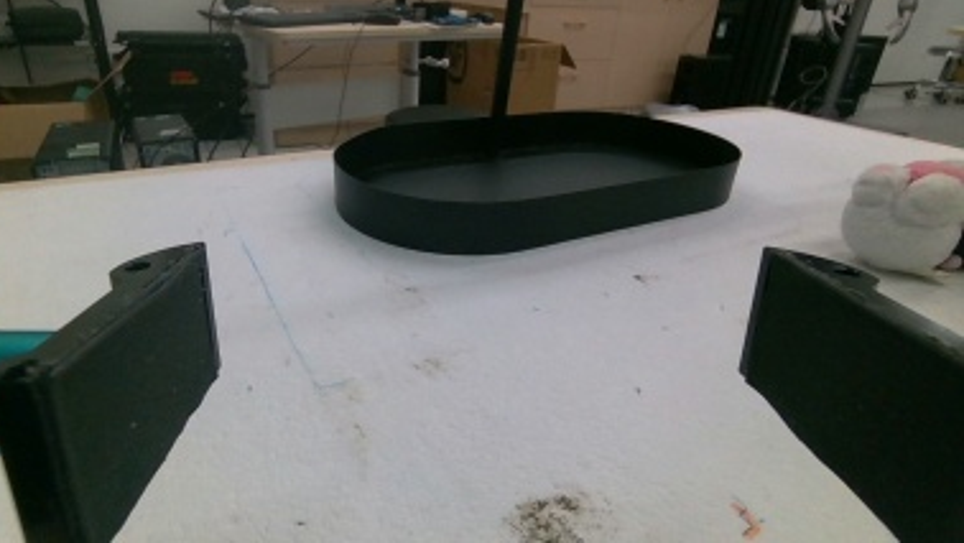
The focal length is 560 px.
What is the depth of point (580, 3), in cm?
284.5
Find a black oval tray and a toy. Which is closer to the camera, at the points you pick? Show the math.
Black oval tray: pixel (511, 182), depth ≈ 39.5 cm
Toy: pixel (901, 223), depth ≈ 27.6 cm
Comparison: 27.6 < 39.5
Closer to the camera: toy
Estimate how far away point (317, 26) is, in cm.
146.4
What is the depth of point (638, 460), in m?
0.172
